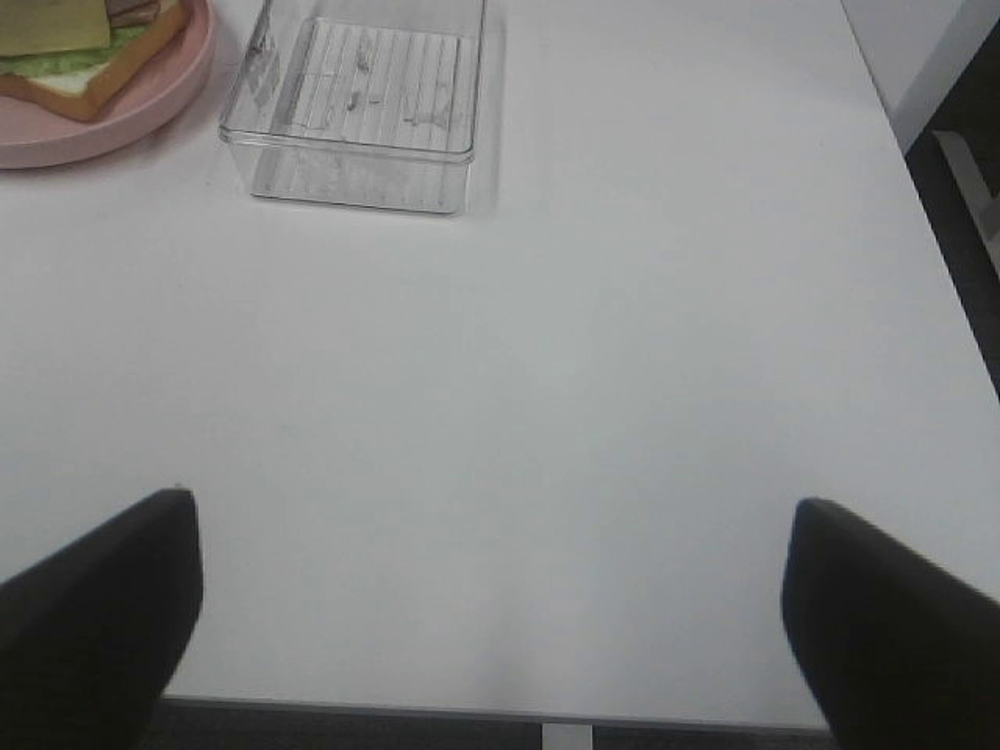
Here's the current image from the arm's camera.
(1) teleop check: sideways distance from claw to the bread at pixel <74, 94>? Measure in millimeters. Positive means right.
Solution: -229
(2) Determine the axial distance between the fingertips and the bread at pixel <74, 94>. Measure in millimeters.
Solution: 362
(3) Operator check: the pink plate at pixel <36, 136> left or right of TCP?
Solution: left
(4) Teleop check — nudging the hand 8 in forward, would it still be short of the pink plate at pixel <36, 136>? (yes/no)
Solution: yes
